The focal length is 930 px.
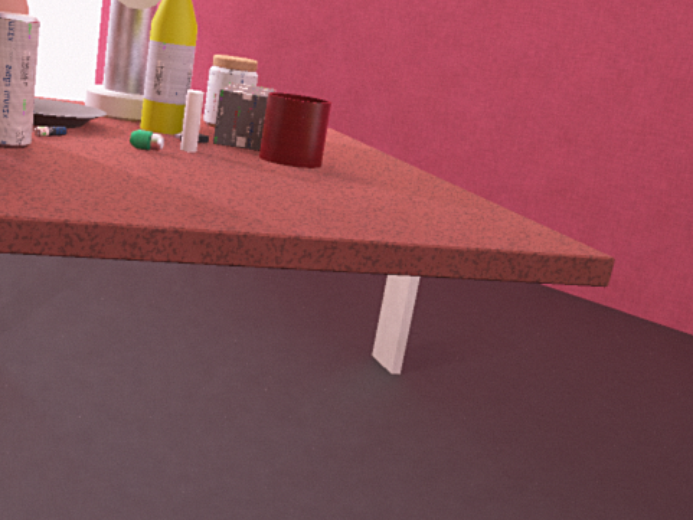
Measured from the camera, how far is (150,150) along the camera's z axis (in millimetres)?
1072

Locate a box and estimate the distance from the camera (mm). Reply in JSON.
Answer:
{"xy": [241, 115], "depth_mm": 1189}

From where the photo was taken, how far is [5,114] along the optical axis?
36.61 inches

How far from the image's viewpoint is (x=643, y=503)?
8.032ft

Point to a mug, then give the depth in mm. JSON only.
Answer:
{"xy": [294, 130], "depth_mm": 1112}

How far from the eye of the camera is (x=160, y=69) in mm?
1193

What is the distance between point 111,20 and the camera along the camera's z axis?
126.7 centimetres

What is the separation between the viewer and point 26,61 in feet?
3.04

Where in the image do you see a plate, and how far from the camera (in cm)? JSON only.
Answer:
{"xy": [64, 110], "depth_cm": 120.4}
